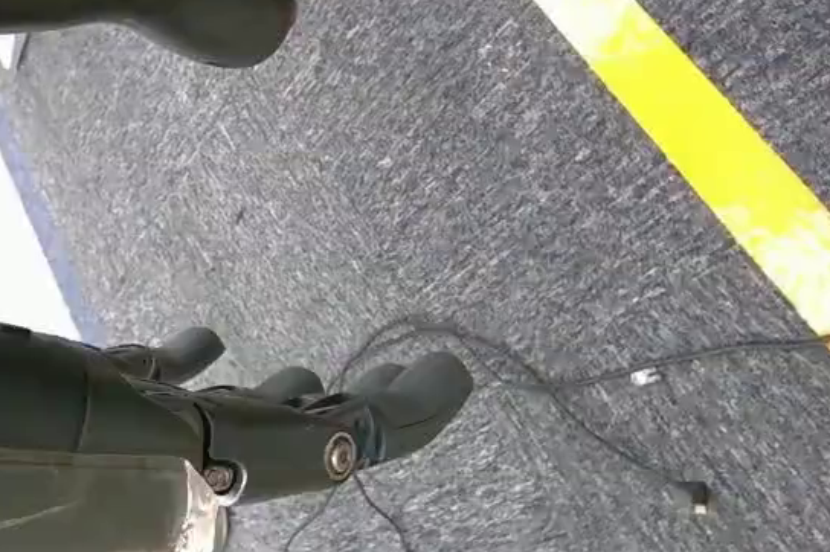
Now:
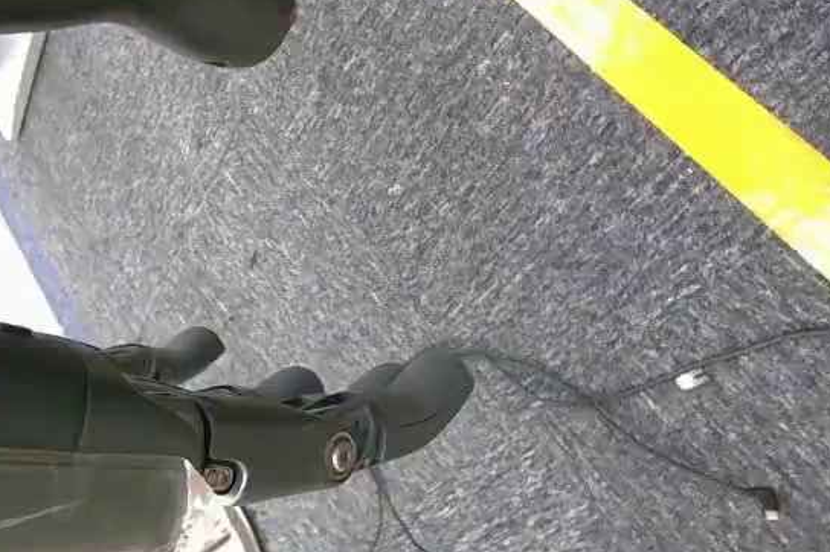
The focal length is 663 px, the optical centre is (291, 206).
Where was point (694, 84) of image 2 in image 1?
[687, 94]
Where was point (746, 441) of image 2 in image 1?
[688, 439]
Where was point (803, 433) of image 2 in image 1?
[740, 438]
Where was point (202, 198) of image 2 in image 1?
[195, 149]
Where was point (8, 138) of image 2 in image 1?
[7, 66]
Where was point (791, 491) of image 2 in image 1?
[721, 489]
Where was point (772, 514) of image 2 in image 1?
[701, 508]
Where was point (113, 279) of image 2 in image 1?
[101, 218]
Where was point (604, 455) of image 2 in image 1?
[554, 437]
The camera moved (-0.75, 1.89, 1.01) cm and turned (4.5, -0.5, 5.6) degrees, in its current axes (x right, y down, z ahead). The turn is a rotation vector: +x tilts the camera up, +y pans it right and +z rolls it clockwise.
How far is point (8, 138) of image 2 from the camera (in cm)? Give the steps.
Match in image 1: (7, 66)
Lens distortion: small
Corrected for the turn = (7, 66) rotated by (-4.5, 0.5, -5.6) degrees = (8, 147)
Parallax in y = 147 - 138 = 9 px, too small to triangulate
Depth by eye ~ 161.9 cm
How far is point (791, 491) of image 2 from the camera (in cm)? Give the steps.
Match in image 1: (721, 489)
Lens distortion: small
Corrected for the turn = (721, 489) rotated by (-4.5, 0.5, -5.6) degrees = (774, 508)
Parallax in x = 774 - 791 = -17 px
Pixels from centre = 774 - 291 = 483 px
Depth = (focal length * move right - pixels from centre * move ahead) / parallax = (663 * (-0.75) - 483 * 1.01) / (-17) = (-497.25 - 487.83) / (-17) = -985.08 / (-17) = 57.9 cm
